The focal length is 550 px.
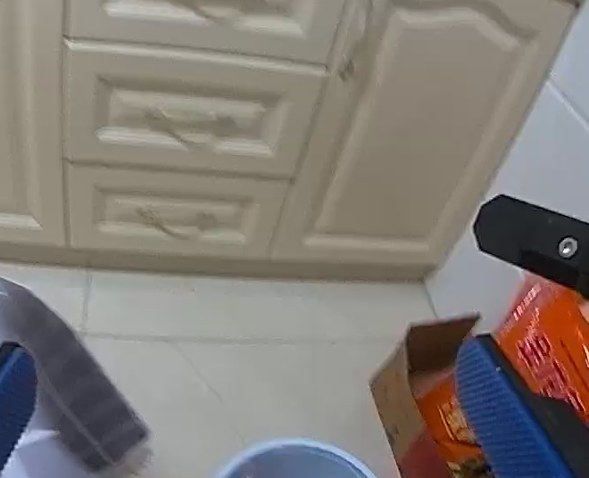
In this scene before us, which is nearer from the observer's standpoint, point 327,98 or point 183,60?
point 183,60

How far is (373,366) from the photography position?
3.732ft

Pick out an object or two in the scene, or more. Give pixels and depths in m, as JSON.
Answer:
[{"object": "orange printed bag", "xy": [559, 358], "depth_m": 0.799}]

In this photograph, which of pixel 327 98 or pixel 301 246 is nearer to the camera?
pixel 327 98

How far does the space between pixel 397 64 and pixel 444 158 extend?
0.798 feet

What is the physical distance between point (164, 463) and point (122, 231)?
44.4cm

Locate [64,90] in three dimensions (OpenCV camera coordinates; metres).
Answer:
(-0.355, -0.228, 0.776)

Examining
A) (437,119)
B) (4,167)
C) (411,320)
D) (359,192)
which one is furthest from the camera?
(411,320)

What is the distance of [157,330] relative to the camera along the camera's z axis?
1.06m

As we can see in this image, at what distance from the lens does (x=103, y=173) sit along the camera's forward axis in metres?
0.91

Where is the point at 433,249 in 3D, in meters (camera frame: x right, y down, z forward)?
(0.314, 0.026, 1.217)

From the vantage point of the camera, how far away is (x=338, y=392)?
3.516ft

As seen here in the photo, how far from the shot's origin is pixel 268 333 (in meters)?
1.12

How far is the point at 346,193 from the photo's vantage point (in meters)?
1.04

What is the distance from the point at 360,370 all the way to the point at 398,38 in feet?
2.17

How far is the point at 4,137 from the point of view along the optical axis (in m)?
0.82

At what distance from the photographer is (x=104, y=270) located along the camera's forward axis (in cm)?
111.0

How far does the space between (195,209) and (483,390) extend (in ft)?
3.07
